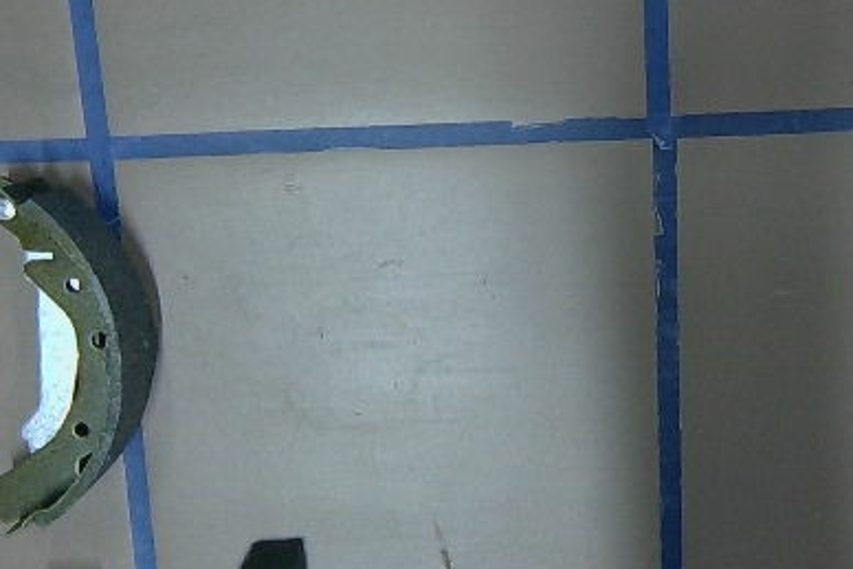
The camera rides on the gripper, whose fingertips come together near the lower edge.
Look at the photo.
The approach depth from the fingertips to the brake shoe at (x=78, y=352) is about 10.5 inches.
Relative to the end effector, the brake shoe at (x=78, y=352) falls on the left.
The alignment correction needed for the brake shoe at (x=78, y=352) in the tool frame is 8.1 inches left and 1.6 inches down.
